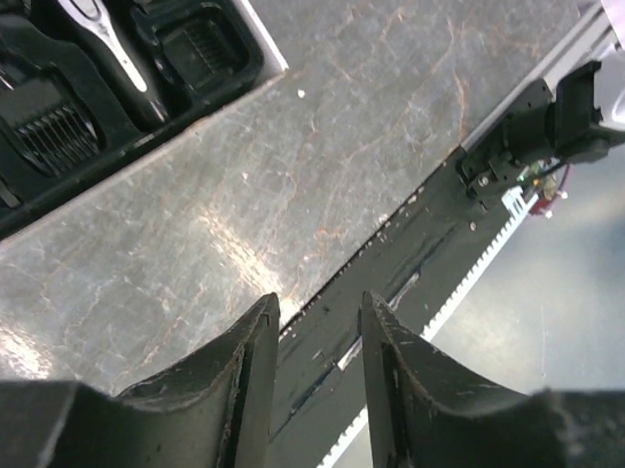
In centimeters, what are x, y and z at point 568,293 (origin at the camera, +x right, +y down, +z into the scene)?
(34.4, 8.0, 59.0)

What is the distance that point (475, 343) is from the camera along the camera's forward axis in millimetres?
507

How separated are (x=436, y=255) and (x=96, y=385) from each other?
345 mm

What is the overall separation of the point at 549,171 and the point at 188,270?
45.4 cm

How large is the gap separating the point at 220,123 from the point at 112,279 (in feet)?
0.507

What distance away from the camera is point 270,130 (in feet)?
1.337

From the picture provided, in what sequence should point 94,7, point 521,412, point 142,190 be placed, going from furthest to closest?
point 142,190 → point 94,7 → point 521,412

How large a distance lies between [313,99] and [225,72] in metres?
0.112

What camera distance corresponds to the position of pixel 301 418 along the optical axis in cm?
40.4

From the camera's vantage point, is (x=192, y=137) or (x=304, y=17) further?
(x=304, y=17)

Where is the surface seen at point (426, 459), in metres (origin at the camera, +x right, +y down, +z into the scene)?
(0.015, 0.029, 0.056)

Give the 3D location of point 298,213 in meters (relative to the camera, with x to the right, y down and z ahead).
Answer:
(-0.012, -0.018, 0.416)

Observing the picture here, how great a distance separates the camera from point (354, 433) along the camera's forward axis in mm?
428

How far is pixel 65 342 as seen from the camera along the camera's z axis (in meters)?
0.325

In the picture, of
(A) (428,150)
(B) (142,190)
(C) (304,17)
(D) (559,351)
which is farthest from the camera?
(D) (559,351)

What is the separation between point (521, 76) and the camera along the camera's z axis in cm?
57.2

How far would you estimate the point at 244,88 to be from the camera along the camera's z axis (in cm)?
34.7

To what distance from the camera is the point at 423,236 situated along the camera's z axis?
48.0 centimetres

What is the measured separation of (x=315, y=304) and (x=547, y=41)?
19.24 inches

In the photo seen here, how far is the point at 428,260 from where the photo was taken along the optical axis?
481 mm

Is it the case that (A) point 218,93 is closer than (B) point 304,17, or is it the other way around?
(A) point 218,93

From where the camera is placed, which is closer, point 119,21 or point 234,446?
point 234,446

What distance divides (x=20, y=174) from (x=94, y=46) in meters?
0.098
